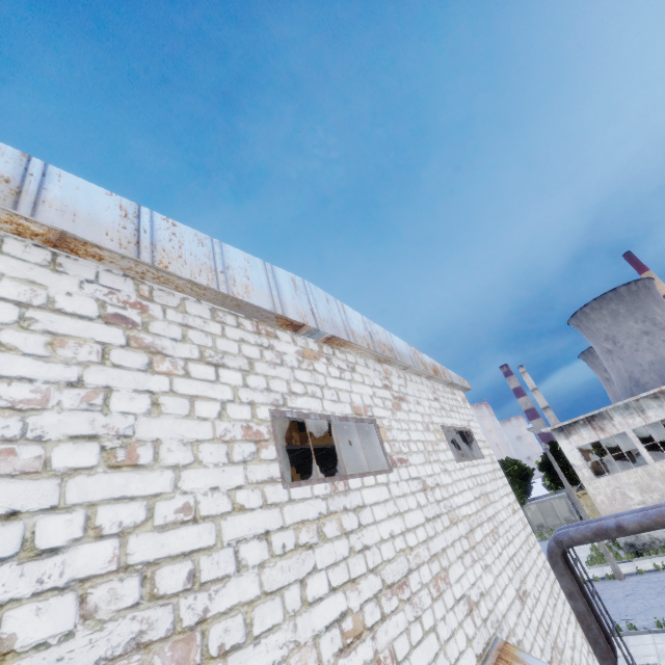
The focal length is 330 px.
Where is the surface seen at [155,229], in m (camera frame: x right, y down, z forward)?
(-2.27, -1.33, 4.27)

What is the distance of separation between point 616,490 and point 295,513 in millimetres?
33169

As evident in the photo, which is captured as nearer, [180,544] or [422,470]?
[180,544]

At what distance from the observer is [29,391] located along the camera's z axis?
266cm

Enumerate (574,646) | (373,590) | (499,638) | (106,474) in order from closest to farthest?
1. (106,474)
2. (373,590)
3. (499,638)
4. (574,646)

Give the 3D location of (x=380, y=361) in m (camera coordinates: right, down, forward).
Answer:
(1.21, 0.72, 8.34)

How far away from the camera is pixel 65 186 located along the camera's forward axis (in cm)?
356

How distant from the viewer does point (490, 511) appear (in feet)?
29.5

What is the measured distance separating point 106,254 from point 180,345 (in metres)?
1.26

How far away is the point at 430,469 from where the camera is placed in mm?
7512

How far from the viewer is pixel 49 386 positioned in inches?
110

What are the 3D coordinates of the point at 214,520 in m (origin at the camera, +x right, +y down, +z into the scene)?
(-1.16, 1.84, 3.26)

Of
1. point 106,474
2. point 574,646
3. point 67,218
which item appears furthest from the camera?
point 574,646

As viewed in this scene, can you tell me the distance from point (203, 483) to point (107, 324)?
191cm

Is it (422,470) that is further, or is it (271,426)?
(422,470)

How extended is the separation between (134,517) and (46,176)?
349 cm

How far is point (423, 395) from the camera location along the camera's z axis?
964 centimetres

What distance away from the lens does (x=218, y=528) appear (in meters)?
3.25

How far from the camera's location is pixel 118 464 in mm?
2875

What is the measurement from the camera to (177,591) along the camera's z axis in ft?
8.95

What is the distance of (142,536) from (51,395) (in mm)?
1394

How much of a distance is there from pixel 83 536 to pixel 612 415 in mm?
35450
